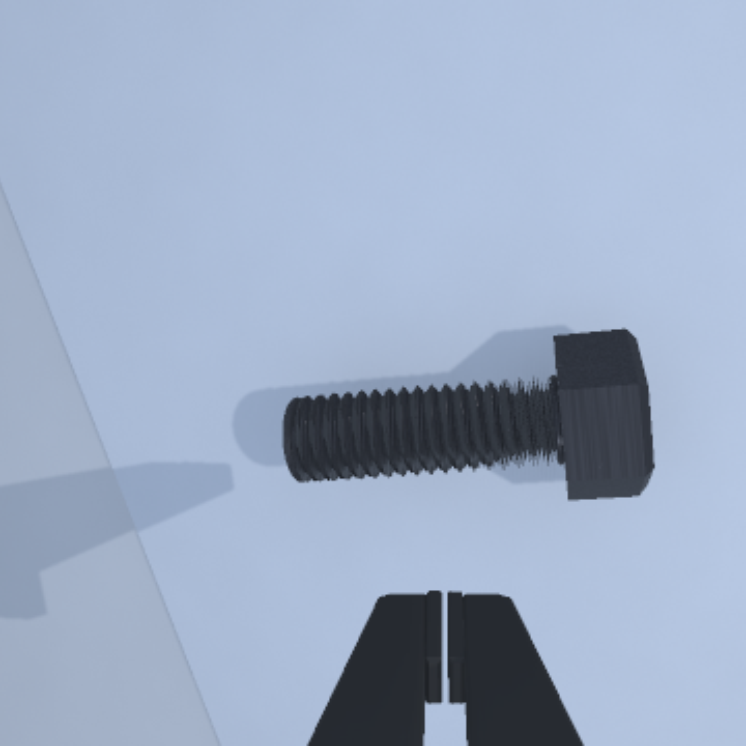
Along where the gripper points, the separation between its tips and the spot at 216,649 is 82 mm.
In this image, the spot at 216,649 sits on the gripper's left.
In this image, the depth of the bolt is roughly 155 mm.
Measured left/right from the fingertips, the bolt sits 10 mm right.
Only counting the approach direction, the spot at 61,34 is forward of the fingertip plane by 106 mm.
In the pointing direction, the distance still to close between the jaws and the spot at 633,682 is 69 mm.
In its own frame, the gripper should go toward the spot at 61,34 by 93 mm left and 86 mm up.
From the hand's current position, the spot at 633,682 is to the right.
